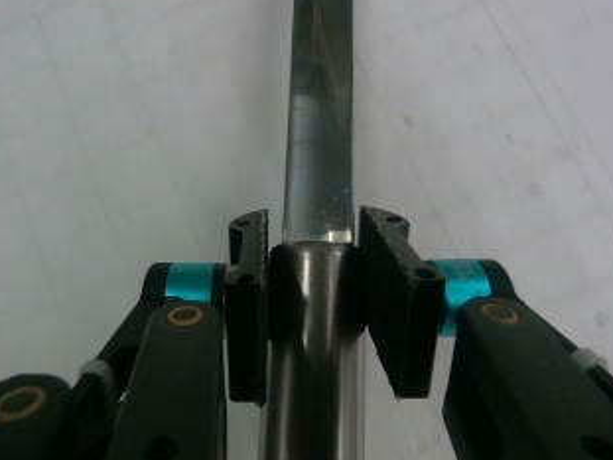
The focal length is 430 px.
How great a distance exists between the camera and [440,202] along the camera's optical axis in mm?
135

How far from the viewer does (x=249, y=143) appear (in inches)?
5.33

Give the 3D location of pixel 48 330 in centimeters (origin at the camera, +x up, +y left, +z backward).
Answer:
(-3.0, 7.8, -12.2)

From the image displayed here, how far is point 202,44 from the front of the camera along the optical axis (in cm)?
14.0

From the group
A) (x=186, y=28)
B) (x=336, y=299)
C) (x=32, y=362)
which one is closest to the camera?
(x=336, y=299)

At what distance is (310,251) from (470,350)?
35mm

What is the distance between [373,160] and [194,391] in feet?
0.332

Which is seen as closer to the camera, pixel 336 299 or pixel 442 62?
pixel 336 299

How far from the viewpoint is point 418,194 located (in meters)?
0.135

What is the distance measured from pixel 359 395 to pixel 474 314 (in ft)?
0.095

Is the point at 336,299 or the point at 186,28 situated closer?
the point at 336,299

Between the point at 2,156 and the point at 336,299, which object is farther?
the point at 2,156

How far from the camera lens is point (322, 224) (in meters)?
0.093

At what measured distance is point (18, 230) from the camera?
0.415 feet

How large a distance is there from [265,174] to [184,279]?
0.215ft

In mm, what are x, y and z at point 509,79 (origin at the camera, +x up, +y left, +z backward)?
(48, -65, -144)

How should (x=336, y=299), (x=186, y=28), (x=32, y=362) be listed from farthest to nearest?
(x=186, y=28), (x=32, y=362), (x=336, y=299)

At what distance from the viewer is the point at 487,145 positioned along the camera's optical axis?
0.139 metres

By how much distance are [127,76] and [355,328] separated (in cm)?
11.1

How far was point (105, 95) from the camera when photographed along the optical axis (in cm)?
13.6

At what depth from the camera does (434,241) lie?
0.133 metres

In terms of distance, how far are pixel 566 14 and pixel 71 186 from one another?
0.171m

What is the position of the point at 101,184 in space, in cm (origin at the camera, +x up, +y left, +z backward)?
(1.4, 6.5, -13.1)
